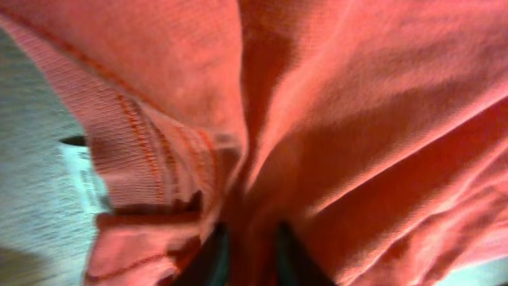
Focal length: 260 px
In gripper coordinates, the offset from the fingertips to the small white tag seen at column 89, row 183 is 0.059 m left, 0.018 m up and 0.006 m forward.
